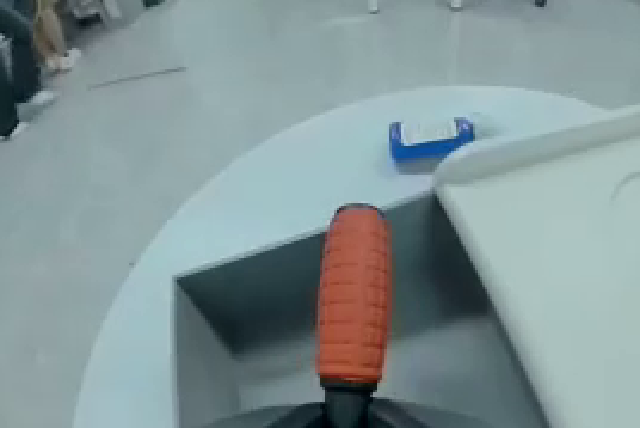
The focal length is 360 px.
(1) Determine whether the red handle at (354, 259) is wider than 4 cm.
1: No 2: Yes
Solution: 1
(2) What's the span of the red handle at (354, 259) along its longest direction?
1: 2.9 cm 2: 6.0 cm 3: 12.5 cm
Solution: 2
